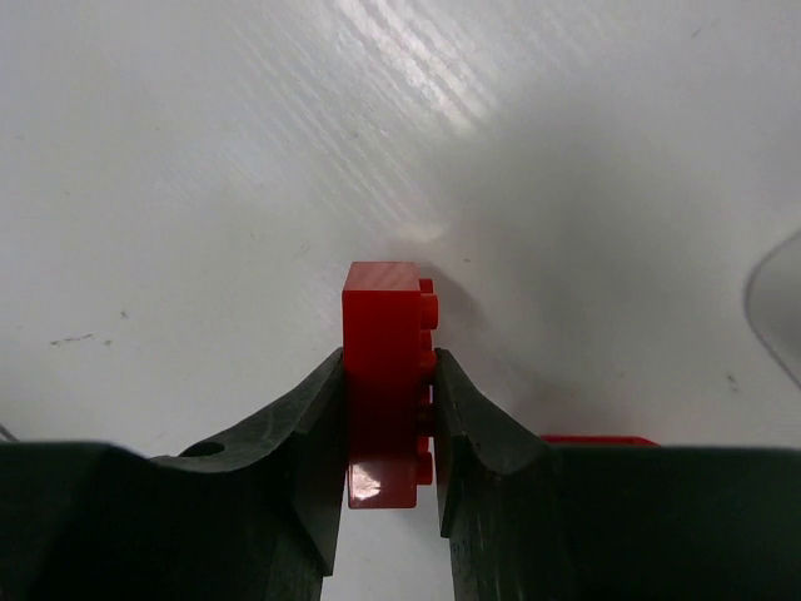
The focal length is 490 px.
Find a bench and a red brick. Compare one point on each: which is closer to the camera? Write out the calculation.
Bench: at (188, 150), depth: about 16.5 cm
Red brick: at (381, 313), depth: about 11.9 cm
Comparison: 11.9 < 16.5
Closer: red brick
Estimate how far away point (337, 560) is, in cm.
20.5
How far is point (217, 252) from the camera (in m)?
0.174
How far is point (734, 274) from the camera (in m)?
0.150
